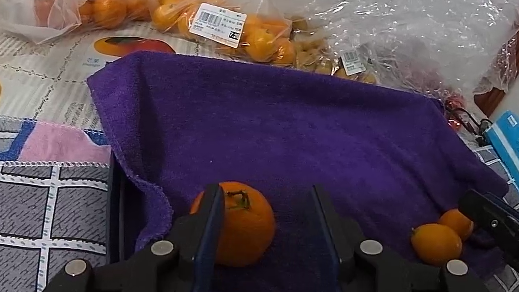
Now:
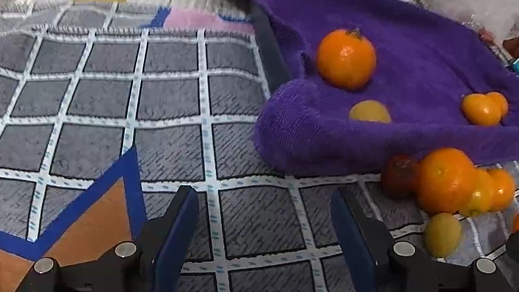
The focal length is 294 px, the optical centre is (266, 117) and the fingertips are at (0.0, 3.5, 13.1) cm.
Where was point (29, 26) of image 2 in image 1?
out of view
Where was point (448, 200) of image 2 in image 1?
out of view
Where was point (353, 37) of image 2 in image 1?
[236, 204]
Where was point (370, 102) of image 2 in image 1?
out of view
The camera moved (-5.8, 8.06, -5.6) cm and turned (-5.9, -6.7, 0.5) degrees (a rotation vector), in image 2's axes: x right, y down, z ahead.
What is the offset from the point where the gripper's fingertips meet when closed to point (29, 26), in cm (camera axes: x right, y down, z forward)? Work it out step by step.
Same point in image 1: out of view, so can't triangulate
Depth ≈ 16.8 cm
Right of the camera ≈ -18.8 cm
Down from the camera ≈ -7.3 cm
From the fingertips = (right, down, depth) - fingertips = (-18.8, -7.3, 16.8) - (0.0, 3.5, 13.1) = (-18.8, -10.8, 3.7) cm
Would closing now pinch that exact spot? no
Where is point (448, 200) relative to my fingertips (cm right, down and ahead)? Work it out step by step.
Same point in image 1: out of view, so can't triangulate
Depth ≈ 13.6 cm
Right of the camera ≈ 10.1 cm
Down from the camera ≈ 4.6 cm
From the fingertips = (right, down, depth) - fingertips = (10.1, 4.6, 13.6) - (0.0, 3.5, 13.1) = (10.1, 1.1, 0.5) cm
Would closing now pinch that exact spot? no
